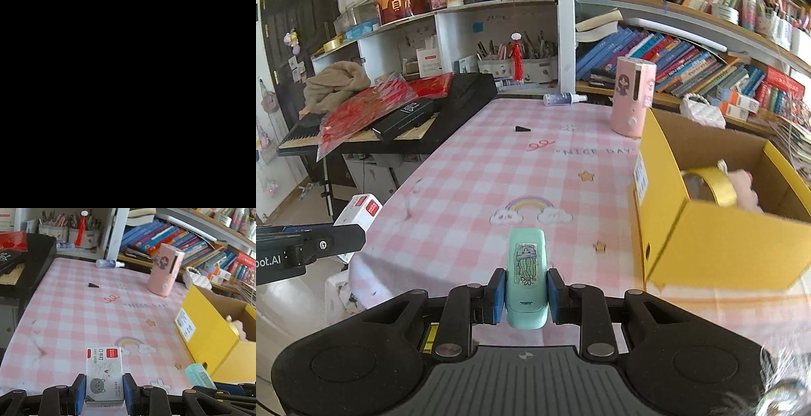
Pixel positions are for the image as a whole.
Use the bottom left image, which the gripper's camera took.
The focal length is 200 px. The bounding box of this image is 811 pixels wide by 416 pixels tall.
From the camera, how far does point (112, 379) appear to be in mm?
137

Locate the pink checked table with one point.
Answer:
[79,312]

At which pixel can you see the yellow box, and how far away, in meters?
(224, 338), 0.335 meters

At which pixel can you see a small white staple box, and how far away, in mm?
(104, 373), 141 mm

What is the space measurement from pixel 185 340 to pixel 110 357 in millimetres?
342

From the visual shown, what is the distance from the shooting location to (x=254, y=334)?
49.1 centimetres

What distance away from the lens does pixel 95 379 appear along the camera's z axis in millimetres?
136

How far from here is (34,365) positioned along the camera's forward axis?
0.904 ft

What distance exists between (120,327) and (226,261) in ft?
2.601

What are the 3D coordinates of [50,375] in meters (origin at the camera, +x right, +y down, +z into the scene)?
(-0.117, 0.095, 0.271)

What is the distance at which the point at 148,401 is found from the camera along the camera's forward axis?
0.094m

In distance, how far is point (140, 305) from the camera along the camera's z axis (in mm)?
545

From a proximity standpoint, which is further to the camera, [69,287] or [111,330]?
[69,287]

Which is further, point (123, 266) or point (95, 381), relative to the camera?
point (123, 266)

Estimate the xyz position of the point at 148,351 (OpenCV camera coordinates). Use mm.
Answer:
(43, 79, 389)

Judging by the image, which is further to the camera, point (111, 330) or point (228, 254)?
point (228, 254)

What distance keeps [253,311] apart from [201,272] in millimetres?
419

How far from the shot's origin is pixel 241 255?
0.934 meters

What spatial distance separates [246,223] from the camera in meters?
0.758

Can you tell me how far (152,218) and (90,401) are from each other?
2.479ft
